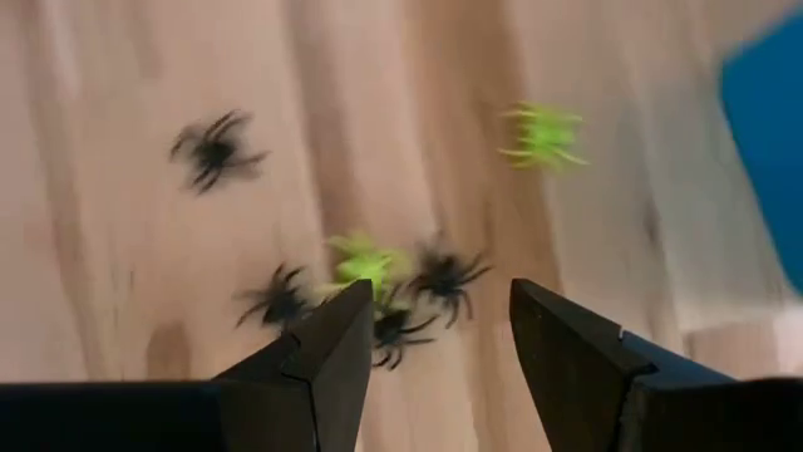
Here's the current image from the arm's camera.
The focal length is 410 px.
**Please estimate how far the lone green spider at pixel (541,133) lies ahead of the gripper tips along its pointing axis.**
about 6.7 centimeters

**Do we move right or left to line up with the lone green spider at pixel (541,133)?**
right

